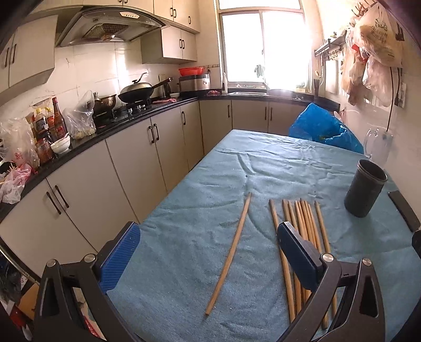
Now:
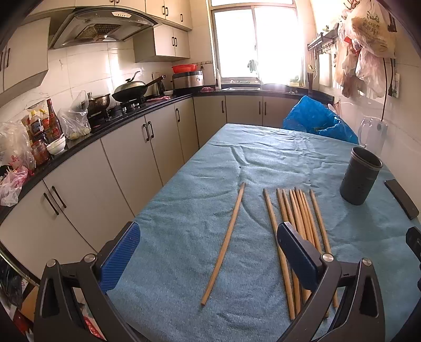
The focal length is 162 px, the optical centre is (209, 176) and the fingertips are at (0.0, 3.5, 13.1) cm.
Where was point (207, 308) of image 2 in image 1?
[211, 318]
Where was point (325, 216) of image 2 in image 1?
[329, 229]
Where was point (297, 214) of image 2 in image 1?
[302, 226]
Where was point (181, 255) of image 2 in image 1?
[186, 265]
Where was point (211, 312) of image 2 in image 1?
[215, 322]
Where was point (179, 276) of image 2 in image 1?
[184, 286]
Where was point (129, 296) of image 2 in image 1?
[134, 305]
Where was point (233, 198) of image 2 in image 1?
[239, 208]
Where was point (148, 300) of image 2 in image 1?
[153, 309]
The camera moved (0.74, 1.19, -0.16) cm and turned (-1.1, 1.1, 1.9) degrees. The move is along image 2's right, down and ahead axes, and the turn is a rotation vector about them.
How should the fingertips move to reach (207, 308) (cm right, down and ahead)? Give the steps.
In image 1: (211, 318)
Lens distortion: too large to triangulate
Depth by eye ≈ 14.0 cm
Right of the camera ≈ -0.1 cm
Down from the camera ≈ 15.2 cm
From the fingertips = (right, down, depth) − fingertips = (-0.1, 15.2, 14.0) − (0.0, 3.5, 13.1) = (-0.1, 11.7, 0.9) cm
Would closing now pinch that exact spot? no
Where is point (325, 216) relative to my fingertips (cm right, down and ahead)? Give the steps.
In image 1: (329, 229)
Lens distortion: too large to triangulate
Depth by eye ≈ 23.0 cm
Right of the camera ≈ 21.1 cm
Down from the camera ≈ 7.4 cm
From the fingertips = (right, down, depth) − fingertips = (21.1, 7.4, 23.0) − (0.0, 3.5, 13.1) = (21.1, 3.9, 9.9) cm
Would closing now pinch that exact spot? no
